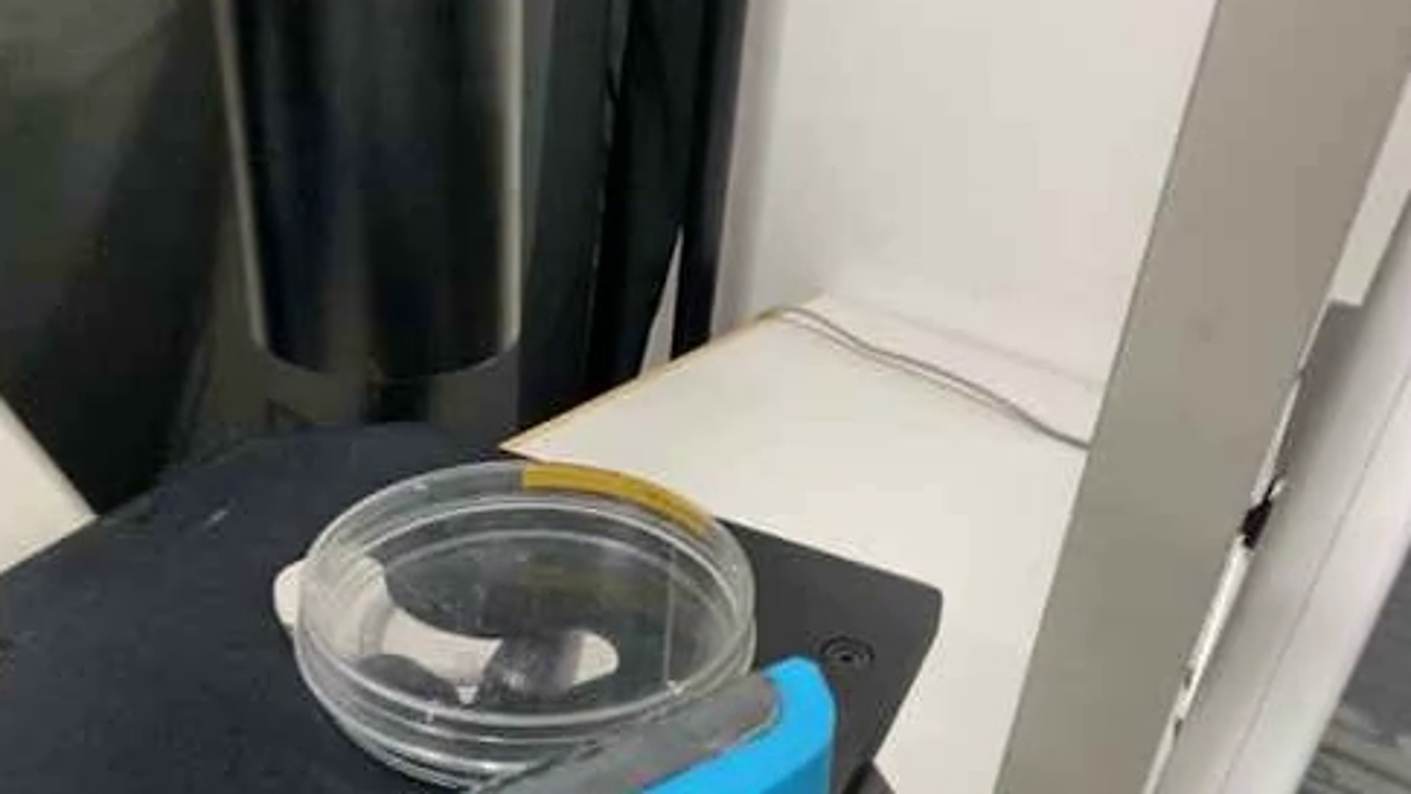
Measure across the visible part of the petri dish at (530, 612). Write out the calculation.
True size ≈ 9.5 cm
Edge pixels: (307, 684), (725, 532)
Size in the image = √((725 − 307)² + (684 − 532)²) = 445 px
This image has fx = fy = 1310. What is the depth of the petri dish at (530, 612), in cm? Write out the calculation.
Distance from the camera = focal length × true size / size in the image = 1310 × 9.5 / 445 = 28.0 cm
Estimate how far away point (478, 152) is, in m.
0.216
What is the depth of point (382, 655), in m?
0.267
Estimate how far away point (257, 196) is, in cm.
21.4
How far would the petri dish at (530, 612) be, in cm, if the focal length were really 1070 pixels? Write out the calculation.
Distance from the camera = focal length × true size / size in the image = 1070 × 9.5 / 445 = 22.8 cm
